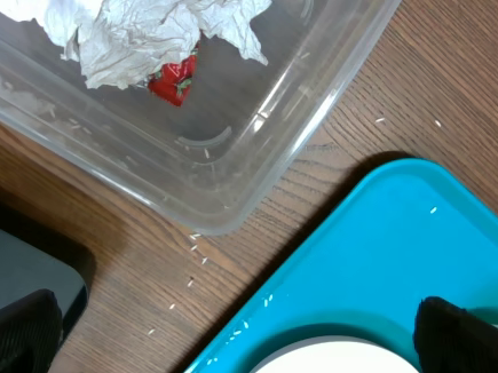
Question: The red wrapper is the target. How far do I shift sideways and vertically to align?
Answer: Left: 4.4 centimetres, up: 2.3 centimetres

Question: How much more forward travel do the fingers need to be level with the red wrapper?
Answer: About 17.5 centimetres

